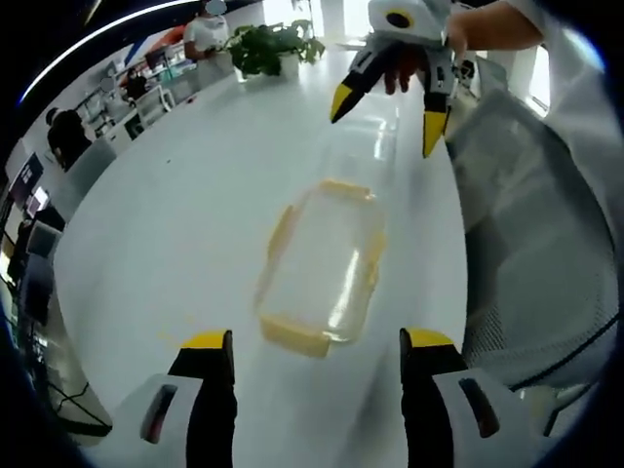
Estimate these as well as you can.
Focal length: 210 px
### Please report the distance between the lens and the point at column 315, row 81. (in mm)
I'd say 597 mm.

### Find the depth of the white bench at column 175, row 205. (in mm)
Roughly 287 mm.

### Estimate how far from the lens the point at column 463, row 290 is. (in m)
Depth: 0.179 m.

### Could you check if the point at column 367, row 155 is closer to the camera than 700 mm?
yep

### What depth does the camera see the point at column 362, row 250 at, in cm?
I'd estimate 21.8 cm.

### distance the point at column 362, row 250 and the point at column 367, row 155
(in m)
They're about 0.174 m apart.

